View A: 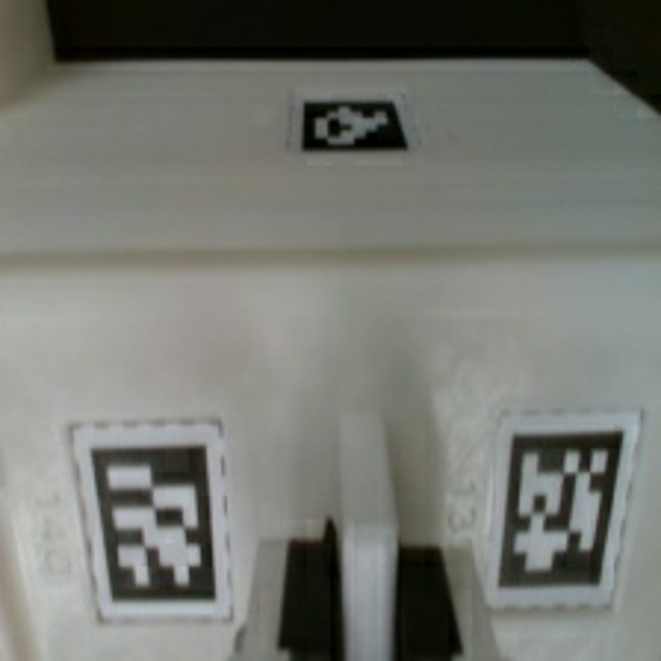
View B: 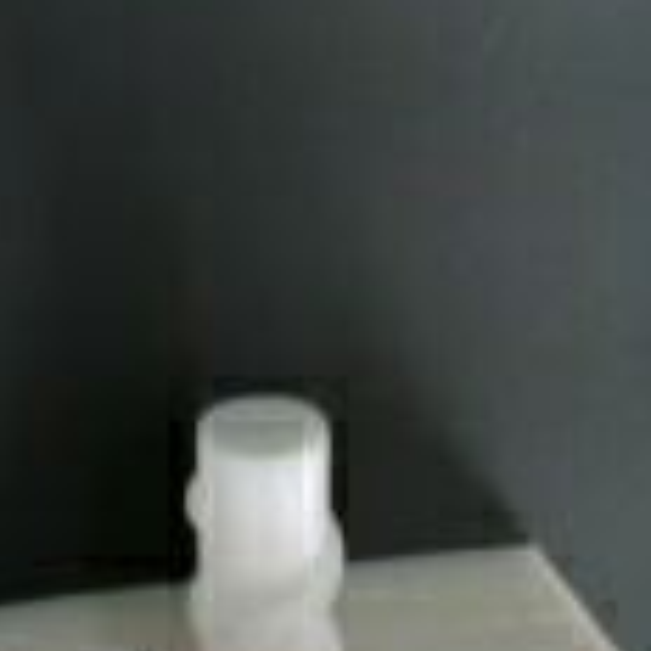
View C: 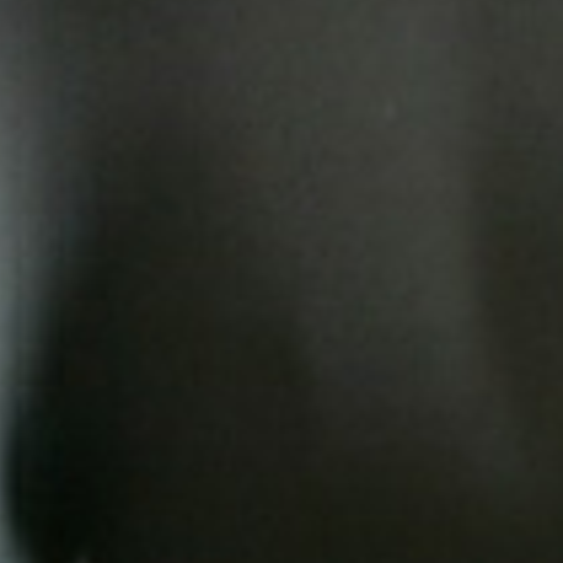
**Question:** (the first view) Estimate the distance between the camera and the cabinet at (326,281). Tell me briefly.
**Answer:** Roughly 0.071 m from the viewpoint.

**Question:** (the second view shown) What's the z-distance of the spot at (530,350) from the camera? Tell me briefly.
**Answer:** Depth: 0.182 m.

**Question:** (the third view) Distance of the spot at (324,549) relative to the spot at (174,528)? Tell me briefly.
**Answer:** Around 0.016 m.

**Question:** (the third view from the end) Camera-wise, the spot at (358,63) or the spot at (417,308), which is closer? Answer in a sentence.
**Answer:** I'd say the spot at (417,308).

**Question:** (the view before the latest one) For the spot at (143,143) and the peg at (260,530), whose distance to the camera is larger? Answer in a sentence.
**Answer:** My answer is the spot at (143,143).

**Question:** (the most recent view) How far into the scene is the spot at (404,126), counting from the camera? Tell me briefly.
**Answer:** Somewhere near 0.079 m.

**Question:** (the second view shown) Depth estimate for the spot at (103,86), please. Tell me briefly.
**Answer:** 0.154 m or so.

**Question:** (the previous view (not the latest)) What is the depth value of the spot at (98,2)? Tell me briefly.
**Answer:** Somewhere near 0.152 m.

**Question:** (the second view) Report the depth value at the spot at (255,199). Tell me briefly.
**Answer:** 0.164 m, roughly.

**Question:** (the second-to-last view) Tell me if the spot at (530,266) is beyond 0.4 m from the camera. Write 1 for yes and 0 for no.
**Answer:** 0

